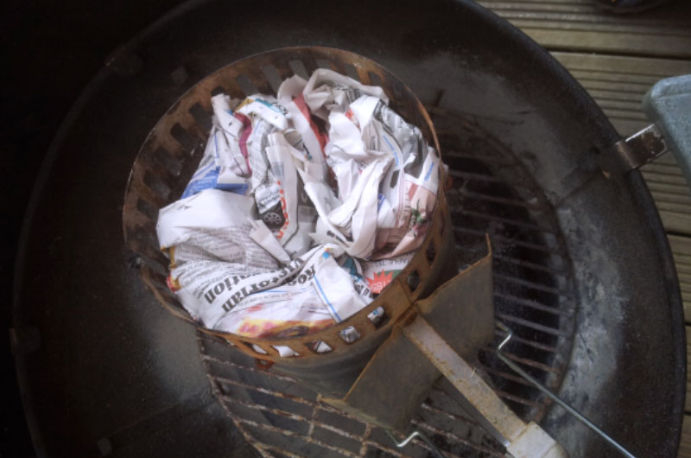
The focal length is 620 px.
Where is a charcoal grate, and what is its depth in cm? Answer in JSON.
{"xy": [516, 305], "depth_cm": 67.5}
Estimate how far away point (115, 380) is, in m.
0.677
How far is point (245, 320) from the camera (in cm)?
50.5
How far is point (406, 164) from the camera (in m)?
0.555
